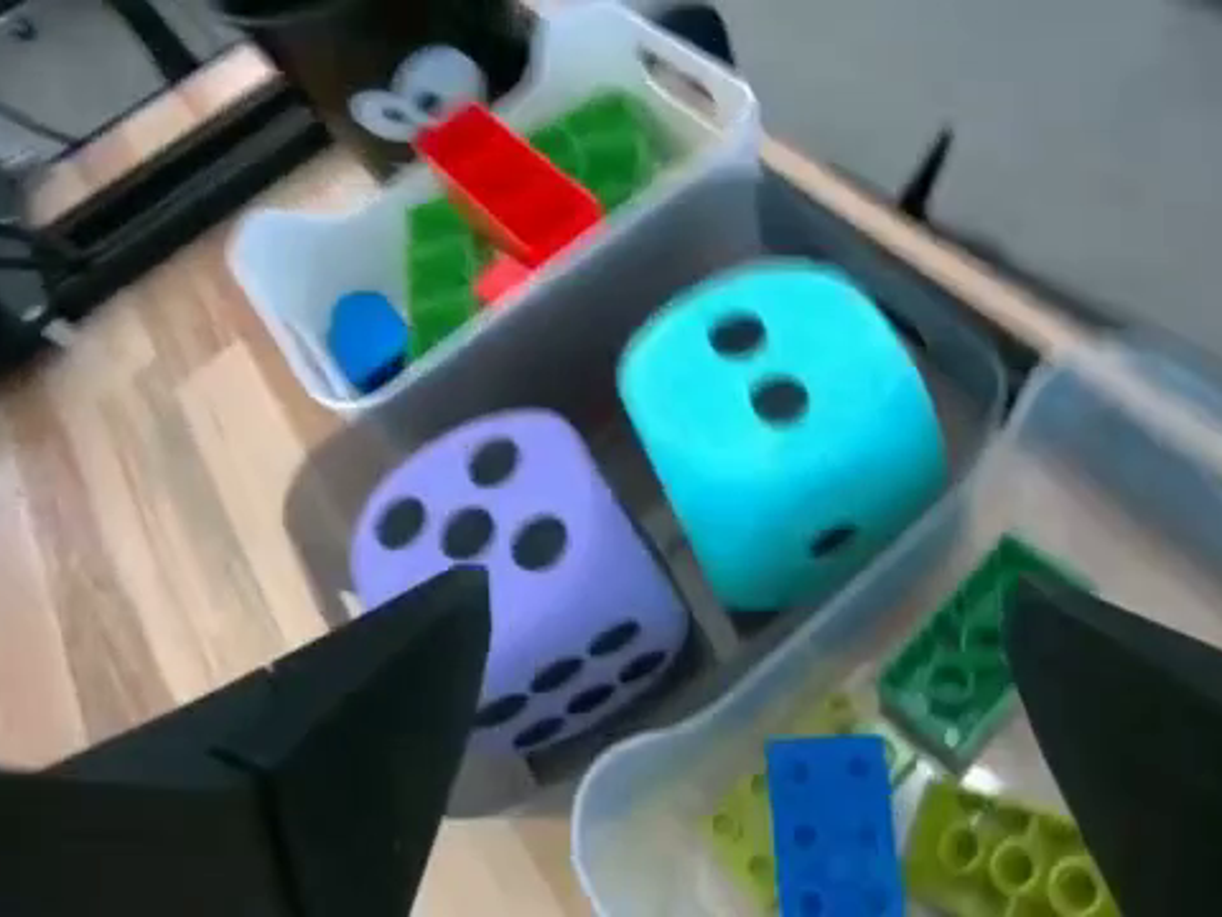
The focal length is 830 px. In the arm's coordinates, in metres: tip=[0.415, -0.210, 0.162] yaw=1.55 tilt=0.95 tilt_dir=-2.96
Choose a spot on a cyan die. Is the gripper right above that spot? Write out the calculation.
Cyan die: pixel (787, 436)
Spot straight below the gripper: (848, 793)
Offset right in the picture ~ -0.003 m
Offset up in the picture ~ 0.082 m
Picture right, in the arm's axes = (cos(yaw), sin(yaw)) = (cos(1.55), sin(1.55)) = (0.021, 1.000)
Picture up, in the arm's axes = (-sin(yaw), cos(yaw)) = (-1.000, 0.021)
Move = offset right * picture right + offset up * picture up = -0.003 * (0.021, 1.000) + 0.082 * (-1.000, 0.021) = (-0.082, -0.001) m
Goal = tip + move = (0.415, -0.210) + (-0.082, -0.001) = (0.333, -0.211) m
Length of the move = sqrt((-0.082)**2 + (-0.001)**2) = 0.082 m
Lined up (within 0.02 m)? 0.082 >= 0.02, so no
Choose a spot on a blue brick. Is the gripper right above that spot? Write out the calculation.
Blue brick: pixel (826, 803)
Spot straight below the gripper: (848, 793)
Offset right in the picture ~ -0.006 m
Offset up in the picture ~ -0.002 m
Picture right, in the arm's axes = (cos(yaw), sin(yaw)) = (cos(1.55), sin(1.55)) = (0.021, 1.000)
Picture up, in the arm's axes = (-sin(yaw), cos(yaw)) = (-1.000, 0.021)
Move = offset right * picture right + offset up * picture up = -0.006 * (0.021, 1.000) + (-0.002) * (-1.000, 0.021) = (0.002, -0.006) m
Goal = tip + move = (0.415, -0.210) + (0.002, -0.006) = (0.417, -0.216) m
Length of the move = sqrt(0.002**2 + (-0.006)**2) = 0.006 m
Lined up (within 0.02 m)? 0.006 < 0.02, so yes
